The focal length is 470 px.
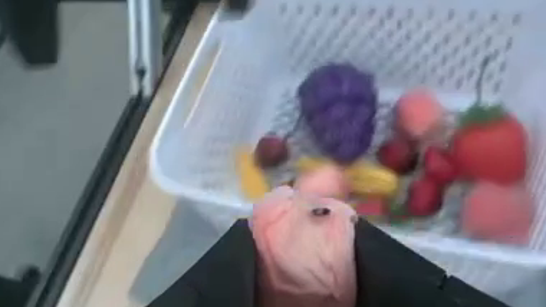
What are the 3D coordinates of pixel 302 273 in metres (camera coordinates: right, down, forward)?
(0.005, 0.022, 0.087)

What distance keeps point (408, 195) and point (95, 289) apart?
0.201m

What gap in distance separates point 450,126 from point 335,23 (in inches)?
3.71

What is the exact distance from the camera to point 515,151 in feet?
0.834

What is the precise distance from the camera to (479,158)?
0.260 meters

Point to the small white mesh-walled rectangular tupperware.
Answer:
(223,122)

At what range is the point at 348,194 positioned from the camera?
0.896 ft

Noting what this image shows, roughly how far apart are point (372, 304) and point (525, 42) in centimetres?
22.7

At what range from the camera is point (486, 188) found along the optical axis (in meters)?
0.256

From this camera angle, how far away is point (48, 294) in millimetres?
295

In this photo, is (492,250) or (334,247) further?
(492,250)

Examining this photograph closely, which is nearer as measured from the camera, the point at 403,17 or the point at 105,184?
the point at 403,17

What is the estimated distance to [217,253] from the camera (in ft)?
0.273

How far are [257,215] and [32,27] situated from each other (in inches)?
3.47

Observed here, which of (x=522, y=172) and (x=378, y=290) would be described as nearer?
(x=378, y=290)

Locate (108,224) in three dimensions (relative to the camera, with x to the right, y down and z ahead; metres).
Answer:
(-0.113, 0.049, 0.314)

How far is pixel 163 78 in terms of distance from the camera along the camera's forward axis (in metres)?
0.379

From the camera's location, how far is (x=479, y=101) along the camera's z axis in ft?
0.981
